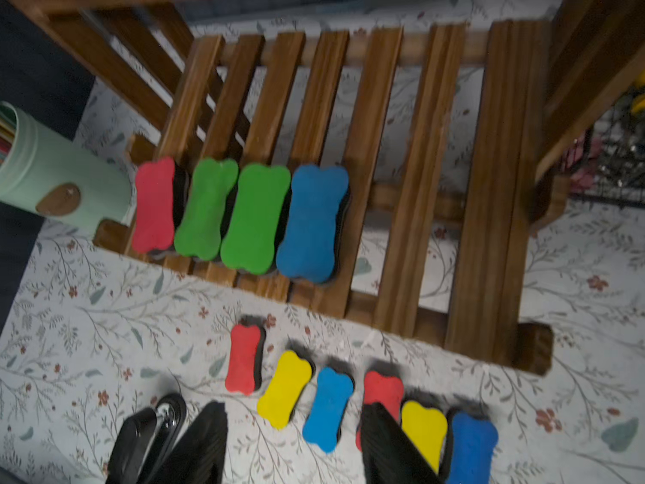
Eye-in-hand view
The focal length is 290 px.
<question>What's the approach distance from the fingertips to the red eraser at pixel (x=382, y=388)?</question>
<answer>135 millimetres</answer>
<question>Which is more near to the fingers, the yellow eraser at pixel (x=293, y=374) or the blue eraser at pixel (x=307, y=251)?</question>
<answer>the blue eraser</answer>
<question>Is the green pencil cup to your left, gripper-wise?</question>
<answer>yes</answer>
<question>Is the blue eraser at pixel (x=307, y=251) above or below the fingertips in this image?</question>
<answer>above</answer>
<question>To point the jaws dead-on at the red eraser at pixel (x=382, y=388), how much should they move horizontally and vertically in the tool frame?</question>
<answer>83 millimetres to the right; 150 millimetres down</answer>
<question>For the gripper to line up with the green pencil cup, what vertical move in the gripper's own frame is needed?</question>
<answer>8 millimetres up</answer>
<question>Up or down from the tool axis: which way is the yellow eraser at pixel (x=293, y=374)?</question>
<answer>down</answer>
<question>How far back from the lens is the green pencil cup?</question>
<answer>344 millimetres</answer>
